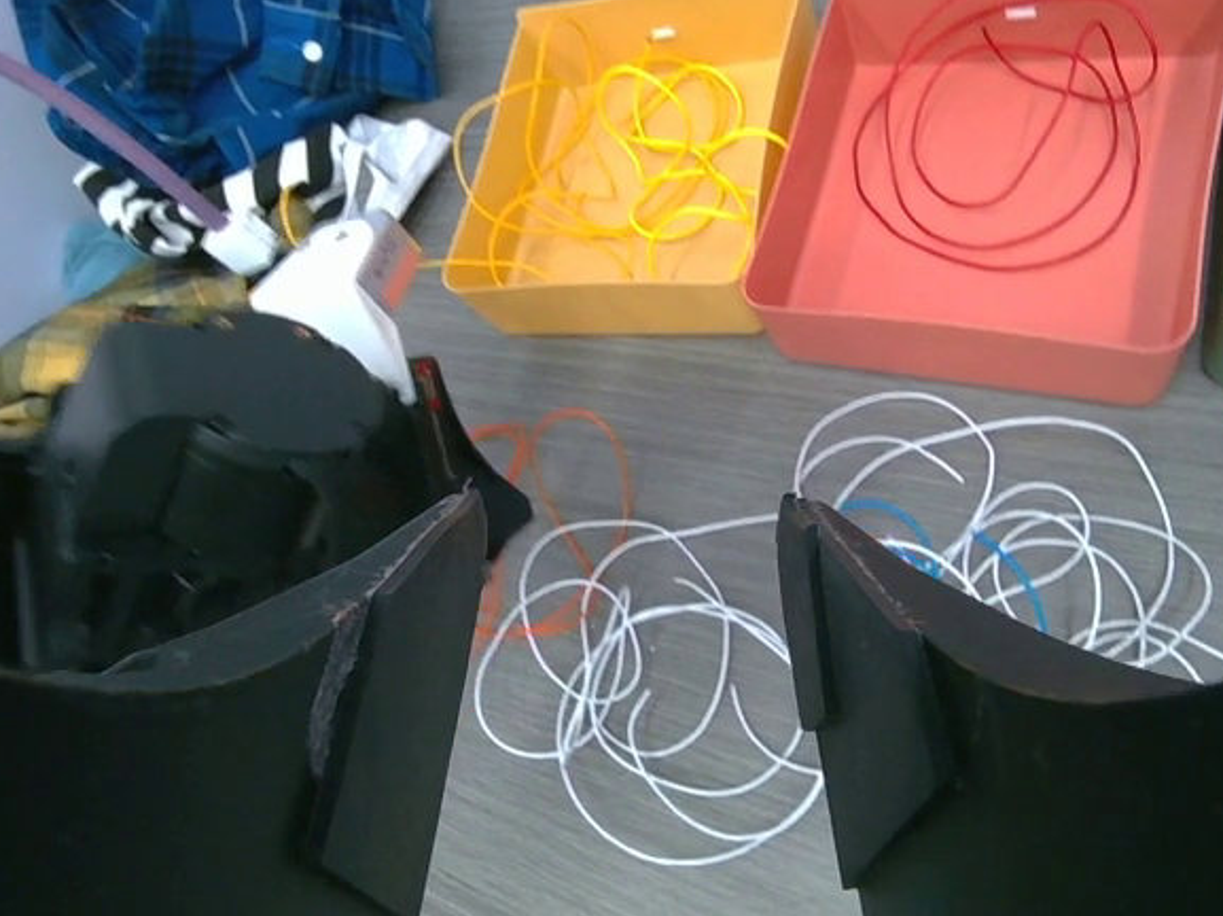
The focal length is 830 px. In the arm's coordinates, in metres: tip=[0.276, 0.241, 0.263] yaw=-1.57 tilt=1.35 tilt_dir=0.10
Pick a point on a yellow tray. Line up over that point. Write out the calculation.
Yellow tray: at (745, 20)
Where the gripper would land: (872, 699)
Gap right in the picture ≈ -0.023 m
Gap up in the picture ≈ 0.375 m
Picture right, in the arm's axes = (cos(yaw), sin(yaw)) = (cos(-1.57), sin(-1.57)) = (0.001, -1.000)
Picture up, in the arm's axes = (-sin(yaw), cos(yaw)) = (1.000, 0.001)
Move = gap right * picture right + gap up * picture up = -0.023 * (0.001, -1.000) + 0.375 * (1.000, 0.001) = (0.375, 0.023) m
Goal = tip + move = (0.276, 0.241) + (0.375, 0.023) = (0.651, 0.264) m
Length of the move = sqrt(0.375^2 + 0.023^2) = 0.376 m
Lined up to begin with (within 0.02 m)? 0.376 >= 0.02, so no
